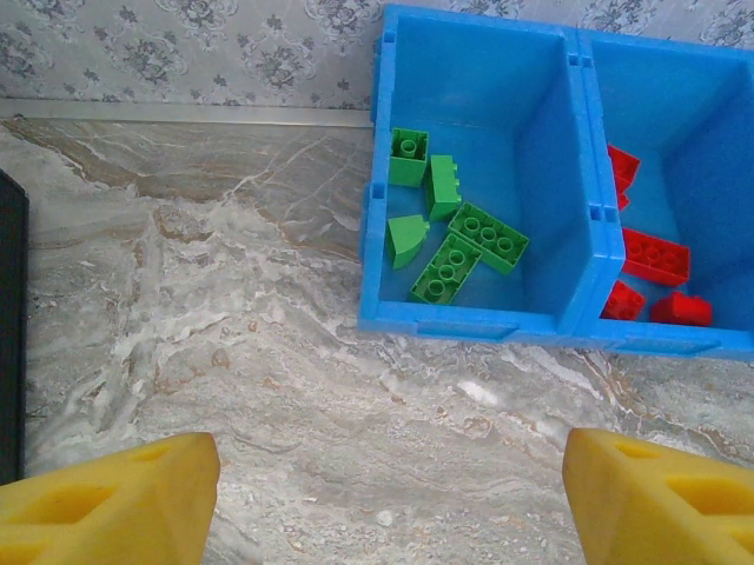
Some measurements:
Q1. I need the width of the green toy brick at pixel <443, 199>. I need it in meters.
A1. 0.027 m

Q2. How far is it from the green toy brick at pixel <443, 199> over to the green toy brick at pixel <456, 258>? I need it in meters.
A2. 0.050 m

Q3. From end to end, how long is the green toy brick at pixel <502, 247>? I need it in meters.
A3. 0.066 m

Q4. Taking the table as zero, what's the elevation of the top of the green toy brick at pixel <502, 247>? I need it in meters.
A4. 0.030 m

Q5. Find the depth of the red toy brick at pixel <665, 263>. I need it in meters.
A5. 0.391 m

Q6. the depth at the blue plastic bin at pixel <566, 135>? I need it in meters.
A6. 0.338 m

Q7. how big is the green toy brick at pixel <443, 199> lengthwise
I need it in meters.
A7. 0.053 m

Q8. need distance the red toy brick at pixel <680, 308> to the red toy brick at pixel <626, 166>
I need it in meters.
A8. 0.142 m

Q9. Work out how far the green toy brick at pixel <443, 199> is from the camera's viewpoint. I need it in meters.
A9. 0.382 m

